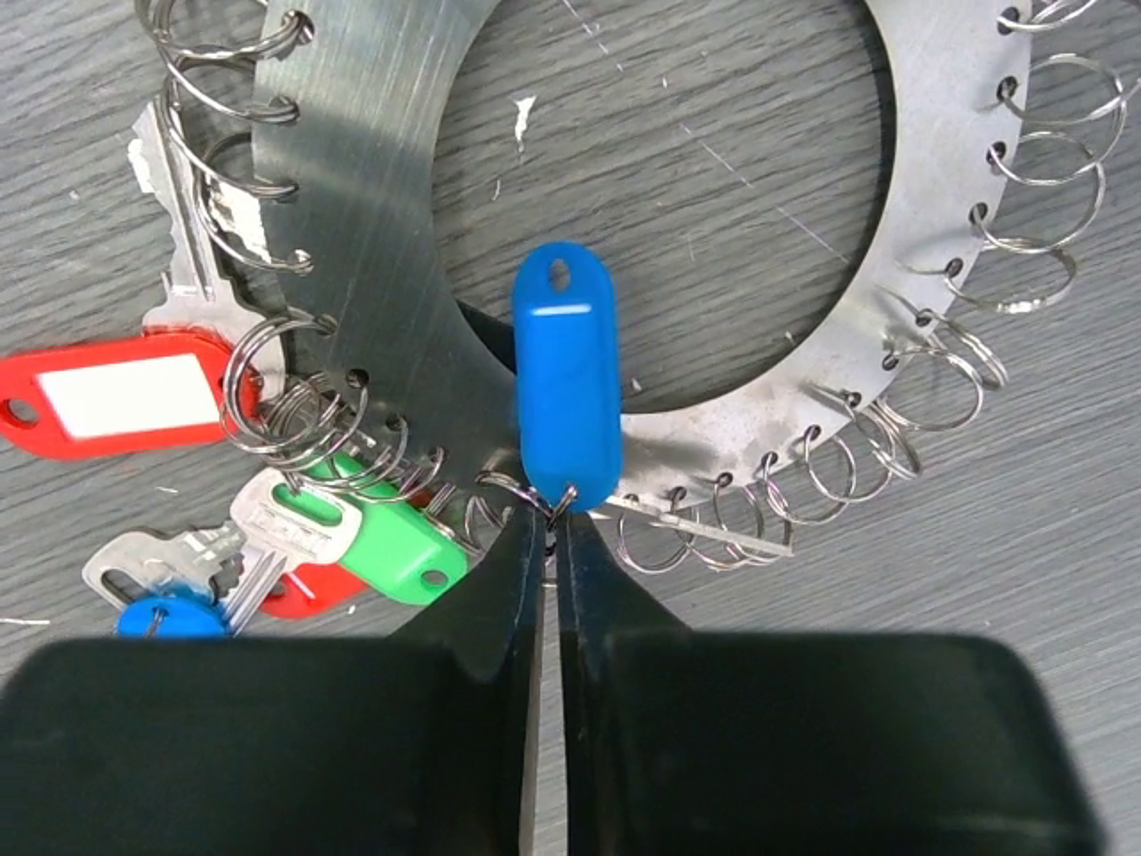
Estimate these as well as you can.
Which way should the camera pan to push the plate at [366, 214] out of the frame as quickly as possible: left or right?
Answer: right
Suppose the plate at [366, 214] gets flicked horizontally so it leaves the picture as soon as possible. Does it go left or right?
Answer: left
